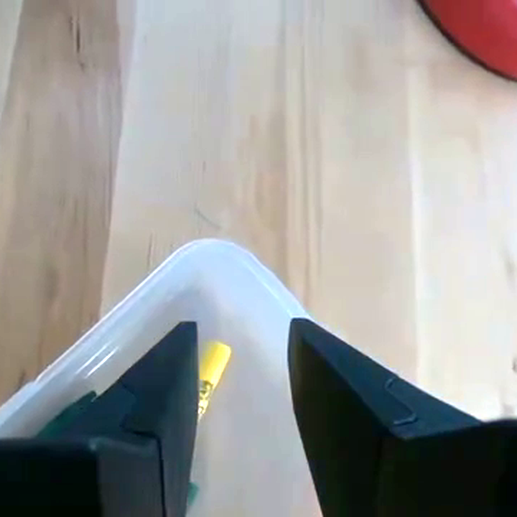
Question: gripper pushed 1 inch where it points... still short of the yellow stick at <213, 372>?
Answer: Yes

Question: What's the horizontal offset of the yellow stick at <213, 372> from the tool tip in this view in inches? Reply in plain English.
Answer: For the yellow stick at <213, 372>: 0.2 inches to the left.

